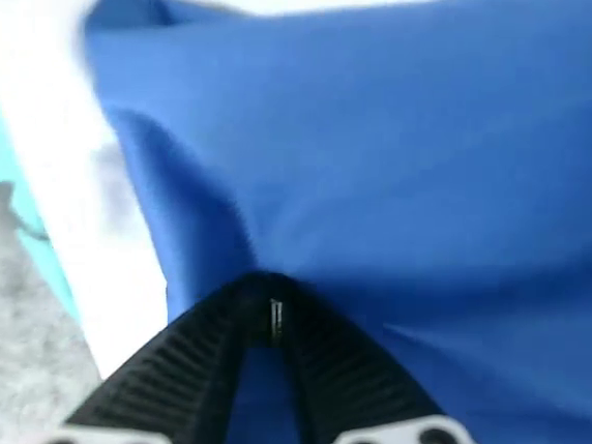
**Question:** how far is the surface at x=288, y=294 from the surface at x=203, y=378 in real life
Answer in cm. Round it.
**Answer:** 4cm

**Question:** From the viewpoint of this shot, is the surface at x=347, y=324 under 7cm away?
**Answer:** No

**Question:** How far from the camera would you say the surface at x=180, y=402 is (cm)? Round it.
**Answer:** 9cm

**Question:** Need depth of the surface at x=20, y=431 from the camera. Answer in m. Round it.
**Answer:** 0.21m

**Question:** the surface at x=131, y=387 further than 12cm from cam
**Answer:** No

